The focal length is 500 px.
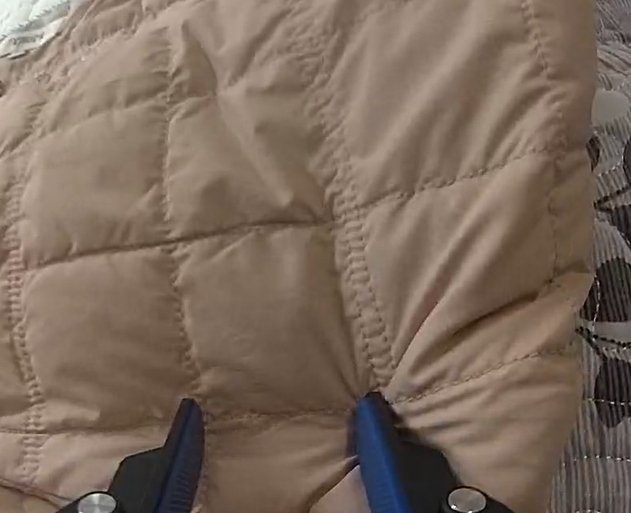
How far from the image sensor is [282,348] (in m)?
0.113

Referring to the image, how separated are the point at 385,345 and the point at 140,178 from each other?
0.082 meters

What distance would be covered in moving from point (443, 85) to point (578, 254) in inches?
1.99

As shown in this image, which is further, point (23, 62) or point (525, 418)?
point (23, 62)

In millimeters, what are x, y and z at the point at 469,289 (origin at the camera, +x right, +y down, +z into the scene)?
(32, 7, 101)

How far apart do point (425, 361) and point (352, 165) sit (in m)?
0.049

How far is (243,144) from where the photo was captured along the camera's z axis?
129 mm

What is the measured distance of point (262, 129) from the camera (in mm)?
129

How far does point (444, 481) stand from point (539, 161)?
0.226 feet

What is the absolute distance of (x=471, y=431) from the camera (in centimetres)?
9.6

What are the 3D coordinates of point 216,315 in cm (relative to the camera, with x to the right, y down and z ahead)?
(-2.4, 1.4, 11.7)

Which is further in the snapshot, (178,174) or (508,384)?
(178,174)

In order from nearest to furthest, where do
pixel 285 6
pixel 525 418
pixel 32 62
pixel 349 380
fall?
pixel 525 418
pixel 349 380
pixel 285 6
pixel 32 62

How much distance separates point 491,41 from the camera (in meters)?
0.109

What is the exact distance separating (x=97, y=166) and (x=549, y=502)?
0.525 feet

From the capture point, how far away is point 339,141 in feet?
0.400

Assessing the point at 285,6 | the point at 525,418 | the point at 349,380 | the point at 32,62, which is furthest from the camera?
the point at 32,62

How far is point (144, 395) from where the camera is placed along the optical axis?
4.68 inches

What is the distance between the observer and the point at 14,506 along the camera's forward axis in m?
0.123

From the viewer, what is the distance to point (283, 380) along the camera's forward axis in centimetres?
11.4

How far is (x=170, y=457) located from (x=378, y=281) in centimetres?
5.9

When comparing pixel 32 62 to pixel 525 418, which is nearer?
pixel 525 418

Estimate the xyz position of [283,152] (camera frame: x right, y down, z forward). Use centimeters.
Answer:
(-0.8, -2.7, 12.5)
